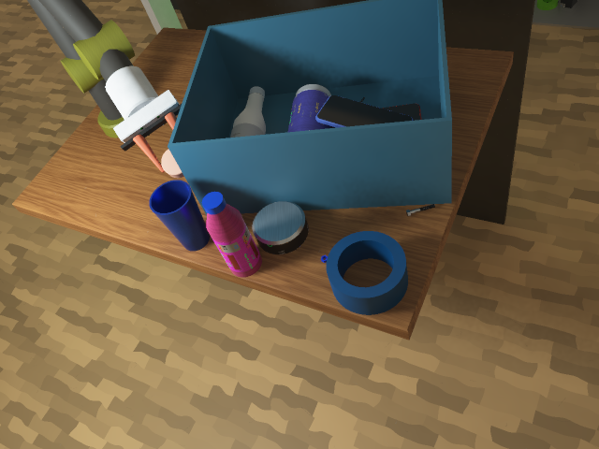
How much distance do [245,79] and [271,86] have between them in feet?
0.17

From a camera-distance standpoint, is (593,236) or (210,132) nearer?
(210,132)

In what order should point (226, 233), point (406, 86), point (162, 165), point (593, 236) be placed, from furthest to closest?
point (593, 236), point (406, 86), point (162, 165), point (226, 233)

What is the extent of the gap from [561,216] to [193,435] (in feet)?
3.73

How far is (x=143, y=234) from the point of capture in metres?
0.93

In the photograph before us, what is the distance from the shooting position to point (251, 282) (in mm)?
830

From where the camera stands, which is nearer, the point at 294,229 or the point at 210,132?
the point at 294,229

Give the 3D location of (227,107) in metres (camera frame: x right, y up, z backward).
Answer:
(-0.138, 0.226, -1.034)

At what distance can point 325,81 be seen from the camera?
1.04 meters

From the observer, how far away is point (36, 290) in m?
1.76

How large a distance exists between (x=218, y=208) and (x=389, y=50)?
0.47 metres

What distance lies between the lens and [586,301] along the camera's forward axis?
136.8 centimetres

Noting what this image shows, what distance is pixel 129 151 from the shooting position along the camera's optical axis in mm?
1077

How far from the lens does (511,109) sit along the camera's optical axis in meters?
1.22

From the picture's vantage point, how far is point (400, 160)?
77.1cm

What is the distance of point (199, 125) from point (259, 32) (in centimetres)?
21.1

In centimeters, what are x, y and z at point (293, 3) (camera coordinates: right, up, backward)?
(-1.4, 50.1, -122.8)
